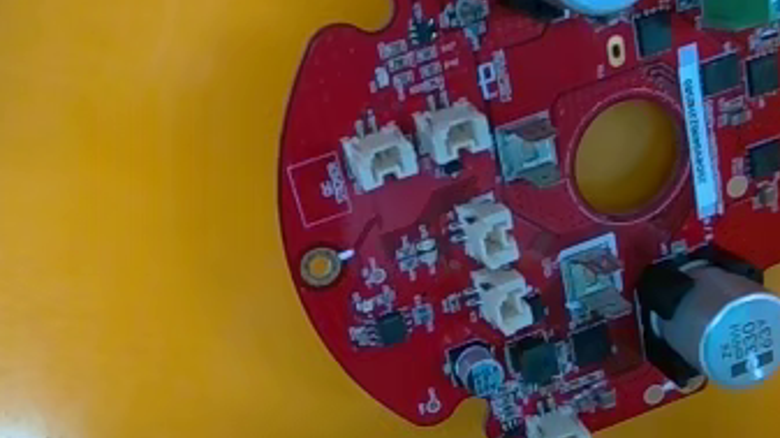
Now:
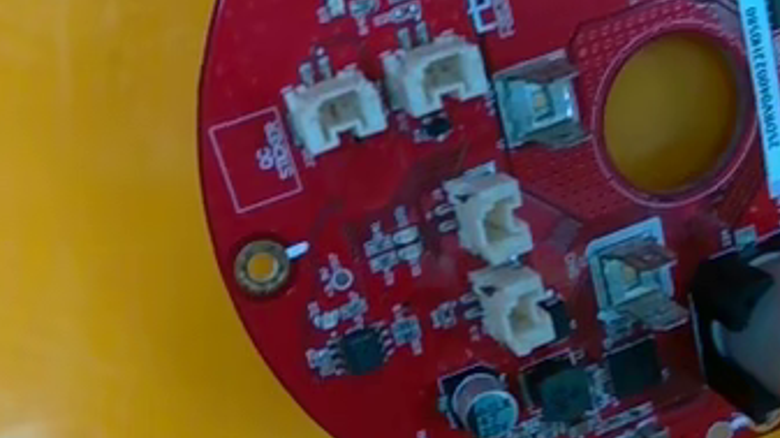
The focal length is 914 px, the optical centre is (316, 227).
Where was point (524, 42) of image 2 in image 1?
[518, 106]
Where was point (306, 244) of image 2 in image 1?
[353, 251]
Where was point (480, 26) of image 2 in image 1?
[486, 94]
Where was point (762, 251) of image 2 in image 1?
[690, 259]
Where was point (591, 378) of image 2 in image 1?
[559, 351]
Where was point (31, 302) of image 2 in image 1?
[133, 284]
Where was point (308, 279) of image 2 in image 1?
[354, 275]
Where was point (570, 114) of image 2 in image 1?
[550, 158]
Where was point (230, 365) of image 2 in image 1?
[284, 334]
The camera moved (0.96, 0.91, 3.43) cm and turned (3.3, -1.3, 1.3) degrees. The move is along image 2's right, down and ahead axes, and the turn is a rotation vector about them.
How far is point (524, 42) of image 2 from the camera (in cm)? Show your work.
Match in image 1: (518, 106)
Lens distortion: small
With the camera's turn undone = (518, 106) rotated by (-3.3, 1.3, -1.3) degrees = (536, 154)
Shift in y = 154 - 42 = 112 px
Pixels from centre = 154 - 227 = -73 px
Depth = (focal length * move down - pixels from centre * move ahead) / shift = (914 * 0.91 - (-73) * 3.43) / 112 = (831.74 - (-250.39)) / 112 = 1082.13 / 112 = 9.7 cm
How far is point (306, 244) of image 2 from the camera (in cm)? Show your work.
Match in image 1: (353, 251)
Lens distortion: small
With the camera's turn undone = (353, 251) rotated by (-3.3, 1.3, -1.3) degrees = (375, 303)
Shift in x = 375 - 306 = 69 px
Pixels from centre = 375 - 316 = 59 px
Depth = (focal length * move right - pixels from centre * move ahead) / shift = (914 * 0.96 - 59 * 3.43) / 69 = (877.44 - 202.37) / 69 = 675.07 / 69 = 9.8 cm
